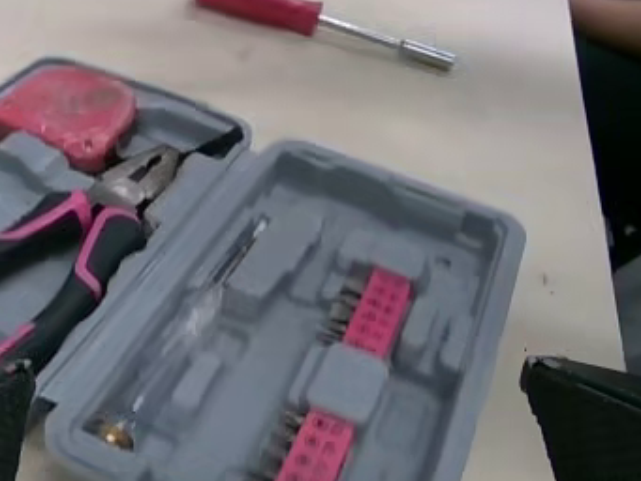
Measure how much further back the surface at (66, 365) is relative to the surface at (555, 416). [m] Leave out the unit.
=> 0.131
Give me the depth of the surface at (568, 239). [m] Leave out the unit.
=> 0.360
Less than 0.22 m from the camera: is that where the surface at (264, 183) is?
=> No.
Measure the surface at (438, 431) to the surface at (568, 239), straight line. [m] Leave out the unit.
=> 0.152
